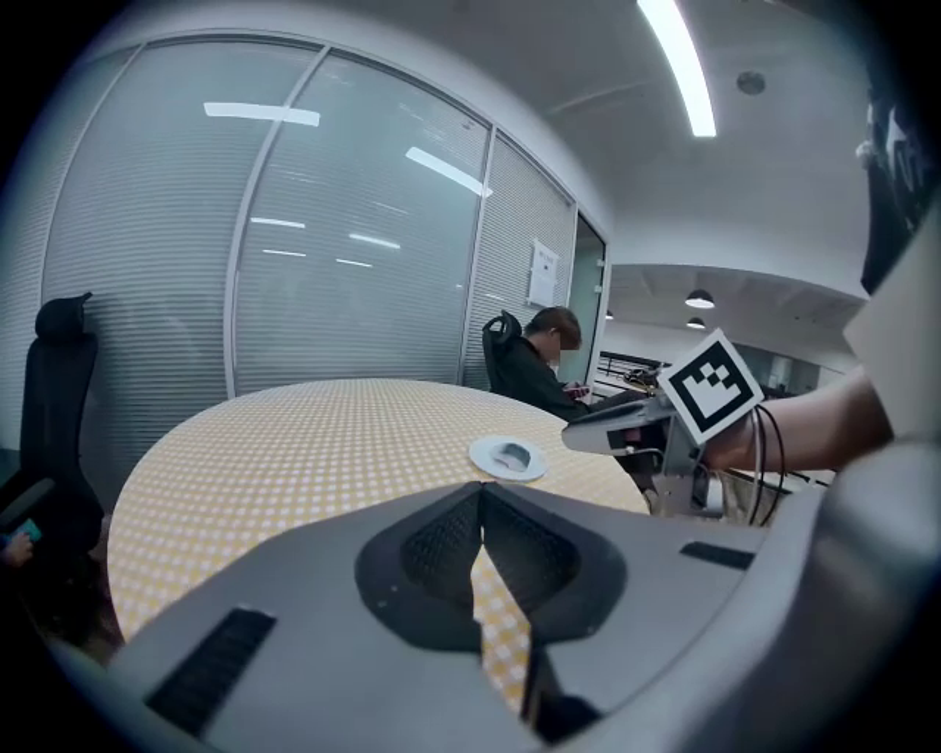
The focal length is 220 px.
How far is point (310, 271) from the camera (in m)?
0.691
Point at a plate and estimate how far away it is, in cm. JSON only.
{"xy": [484, 461], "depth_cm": 37.9}
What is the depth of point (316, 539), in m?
0.057
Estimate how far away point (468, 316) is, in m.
1.208
